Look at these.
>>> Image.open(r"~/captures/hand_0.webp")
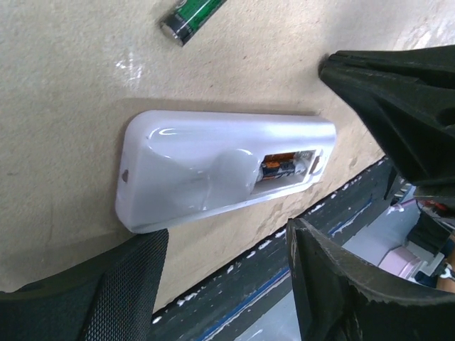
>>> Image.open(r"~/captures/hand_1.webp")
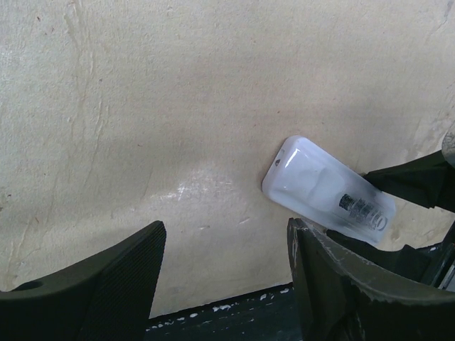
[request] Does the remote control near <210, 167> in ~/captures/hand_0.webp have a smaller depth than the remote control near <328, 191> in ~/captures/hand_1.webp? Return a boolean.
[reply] true
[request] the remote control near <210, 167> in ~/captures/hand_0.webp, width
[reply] 46 mm
